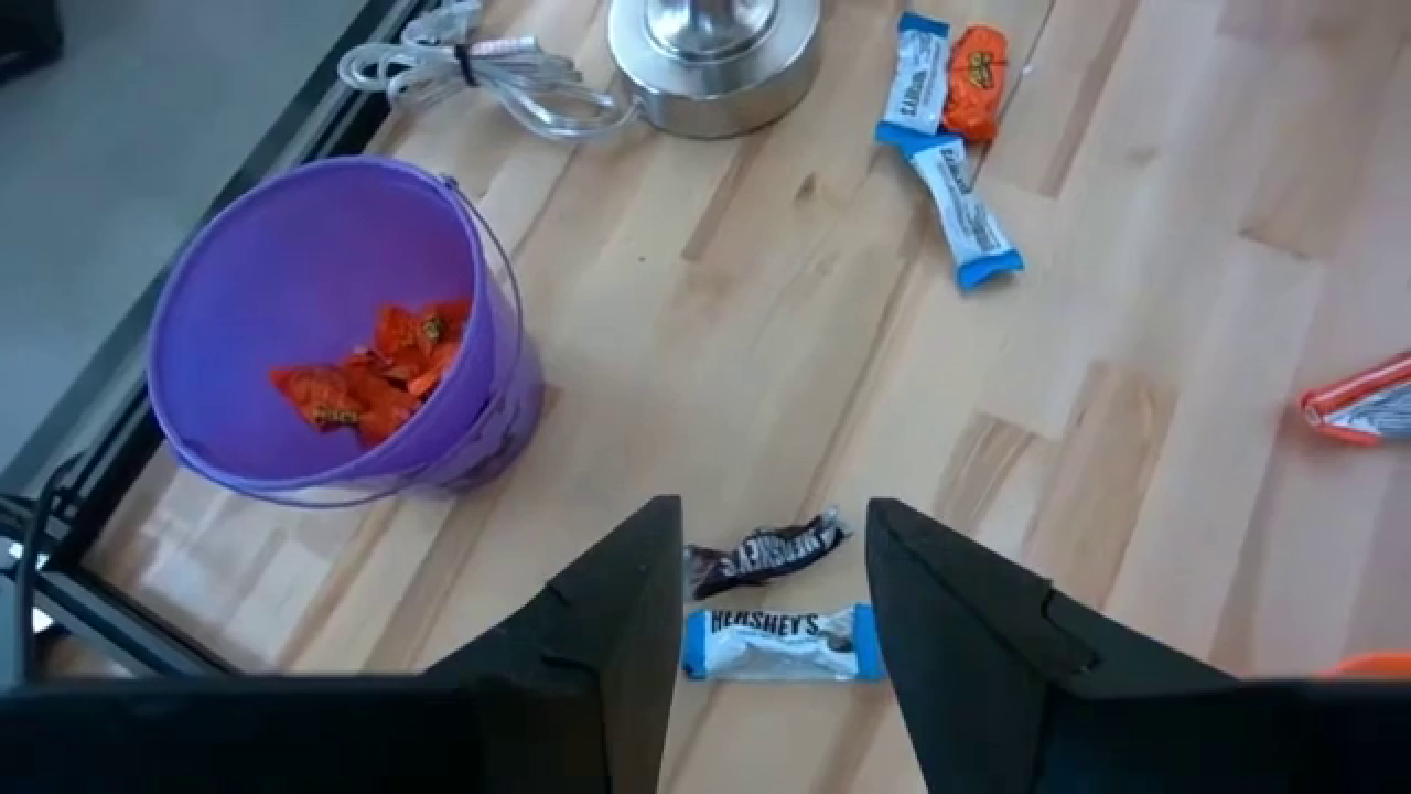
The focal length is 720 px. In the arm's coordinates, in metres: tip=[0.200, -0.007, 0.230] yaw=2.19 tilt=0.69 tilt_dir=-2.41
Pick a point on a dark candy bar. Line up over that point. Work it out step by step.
Dark candy bar: at (768, 548)
Going straight down, the gripper lands at: (783, 612)
Gap right in the picture ≈ -0.005 m
Gap up in the picture ≈ 0.028 m
Picture right, in the arm's axes = (cos(yaw), sin(yaw)) = (cos(2.19), sin(2.19)) = (-0.580, 0.814)
Picture up, in the arm's axes = (-sin(yaw), cos(yaw)) = (-0.814, -0.580)
Move = gap right × picture right + gap up × picture up = -0.005 × (-0.580, 0.814) + 0.028 × (-0.814, -0.580) = (-0.020, -0.020) m
Target = tip + move = (0.200, -0.007) + (-0.020, -0.020) = (0.180, -0.027) m
Length of the move = √((-0.020)² + (-0.020)²) = 0.028 m
Lined up to begin with (within 0.02 m)? 0.028 ≥ 0.02, so no
